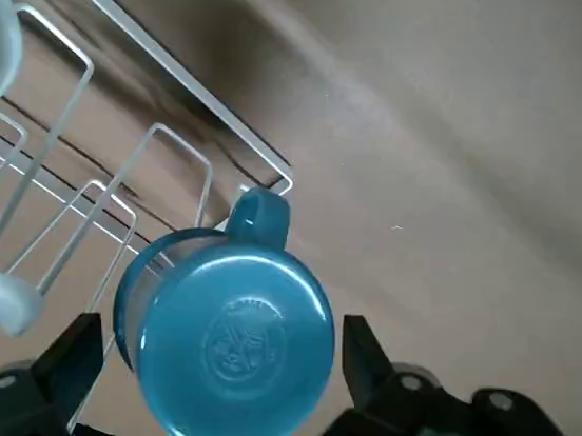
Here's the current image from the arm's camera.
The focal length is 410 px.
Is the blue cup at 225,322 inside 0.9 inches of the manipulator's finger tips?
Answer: No.
